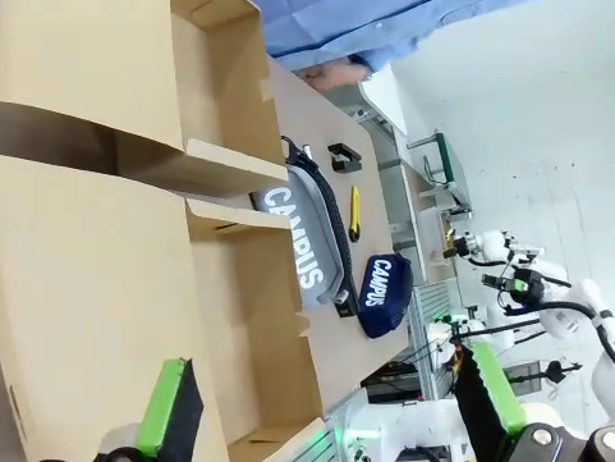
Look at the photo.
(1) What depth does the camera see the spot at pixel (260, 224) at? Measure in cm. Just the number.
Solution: 49.0
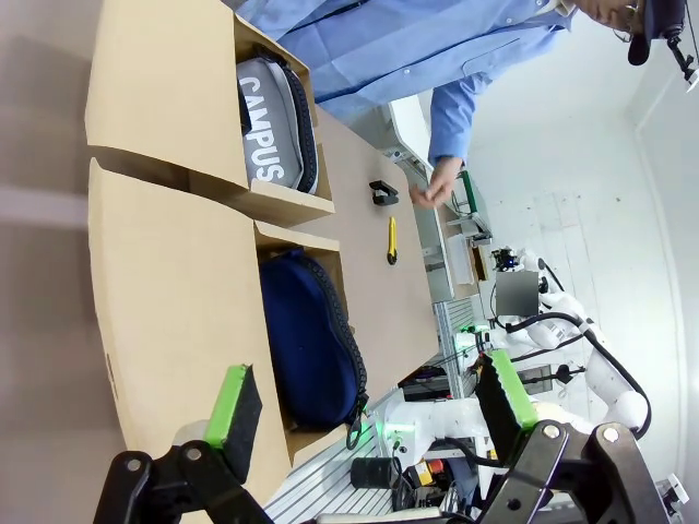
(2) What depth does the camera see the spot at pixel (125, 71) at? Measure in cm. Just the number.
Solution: 23.0
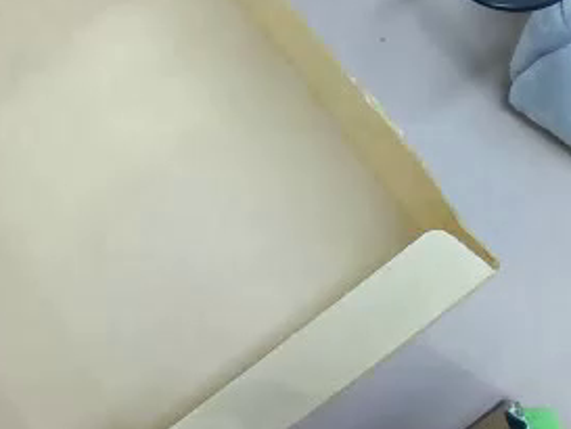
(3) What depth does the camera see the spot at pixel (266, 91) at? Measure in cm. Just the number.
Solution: 25.1
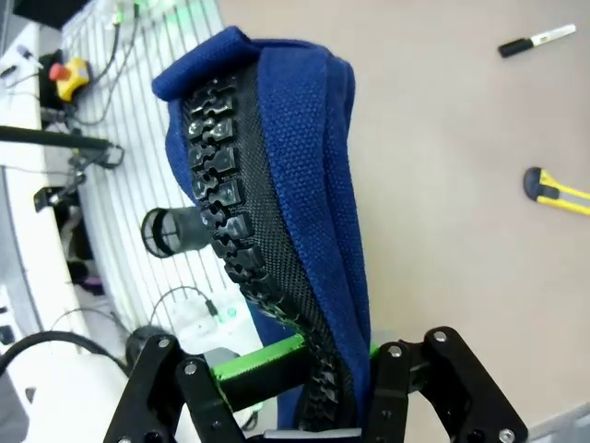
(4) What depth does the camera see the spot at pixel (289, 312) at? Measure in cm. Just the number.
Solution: 9.0
